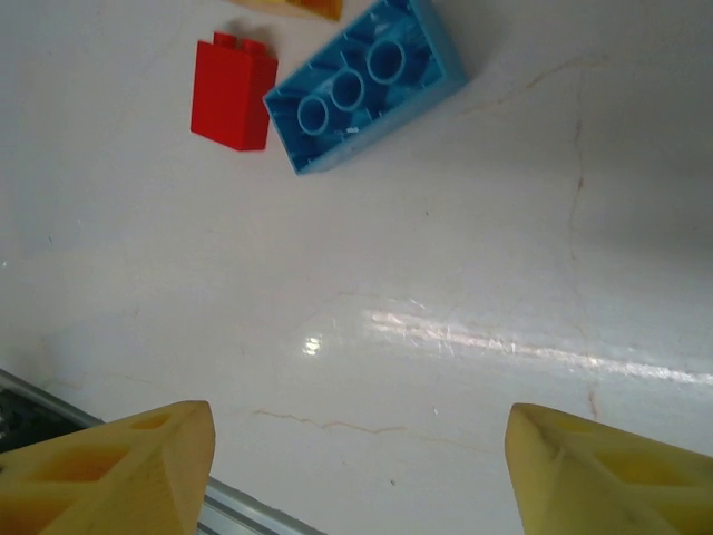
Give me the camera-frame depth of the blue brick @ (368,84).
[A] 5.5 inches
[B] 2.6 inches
[A] 5.5 inches
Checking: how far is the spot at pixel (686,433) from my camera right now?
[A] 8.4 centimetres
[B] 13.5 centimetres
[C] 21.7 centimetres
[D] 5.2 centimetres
[B] 13.5 centimetres
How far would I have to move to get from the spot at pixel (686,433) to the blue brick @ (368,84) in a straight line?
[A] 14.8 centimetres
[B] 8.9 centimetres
[A] 14.8 centimetres
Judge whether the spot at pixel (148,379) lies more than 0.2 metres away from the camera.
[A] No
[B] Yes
[B] Yes
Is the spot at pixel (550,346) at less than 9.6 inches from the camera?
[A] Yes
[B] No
[A] Yes
